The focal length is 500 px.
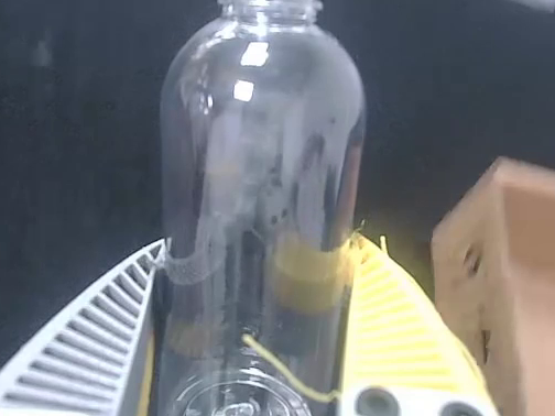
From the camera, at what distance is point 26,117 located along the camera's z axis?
9.47 inches

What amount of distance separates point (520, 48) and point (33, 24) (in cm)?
33.5

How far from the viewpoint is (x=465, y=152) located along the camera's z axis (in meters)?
0.305

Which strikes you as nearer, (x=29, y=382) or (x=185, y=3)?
(x=29, y=382)

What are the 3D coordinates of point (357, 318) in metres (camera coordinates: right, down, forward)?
(0.016, 0.022, 0.103)

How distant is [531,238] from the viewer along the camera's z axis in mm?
227

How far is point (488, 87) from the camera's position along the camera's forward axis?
346 millimetres

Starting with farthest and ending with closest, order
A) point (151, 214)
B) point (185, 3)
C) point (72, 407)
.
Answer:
1. point (185, 3)
2. point (151, 214)
3. point (72, 407)

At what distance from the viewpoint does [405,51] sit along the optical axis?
1.128ft

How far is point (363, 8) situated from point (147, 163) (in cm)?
21.3

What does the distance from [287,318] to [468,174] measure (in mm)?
224

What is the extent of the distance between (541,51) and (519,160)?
0.123 metres

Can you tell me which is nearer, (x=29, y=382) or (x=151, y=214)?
(x=29, y=382)

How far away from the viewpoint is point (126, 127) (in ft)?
0.830

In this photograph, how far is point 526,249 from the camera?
233mm

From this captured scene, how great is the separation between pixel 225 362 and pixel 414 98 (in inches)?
10.18

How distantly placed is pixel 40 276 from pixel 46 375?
0.126 m

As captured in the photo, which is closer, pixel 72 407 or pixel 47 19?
pixel 72 407

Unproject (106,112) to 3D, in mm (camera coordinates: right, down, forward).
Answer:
(-90, -50, 254)

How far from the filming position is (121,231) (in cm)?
21.8

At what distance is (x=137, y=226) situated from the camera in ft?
0.727

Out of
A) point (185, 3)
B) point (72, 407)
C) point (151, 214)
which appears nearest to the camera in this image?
point (72, 407)

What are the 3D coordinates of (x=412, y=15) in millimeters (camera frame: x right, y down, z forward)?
(98, -141, 367)
